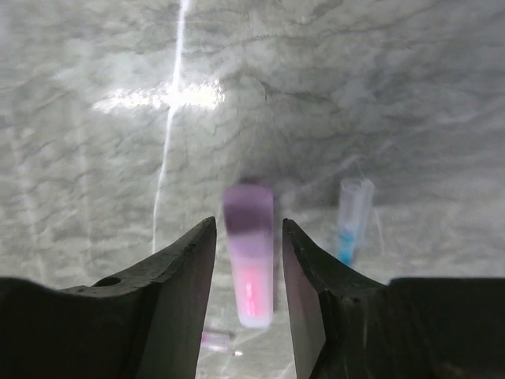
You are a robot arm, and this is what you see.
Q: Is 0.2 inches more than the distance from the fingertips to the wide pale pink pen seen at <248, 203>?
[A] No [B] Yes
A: A
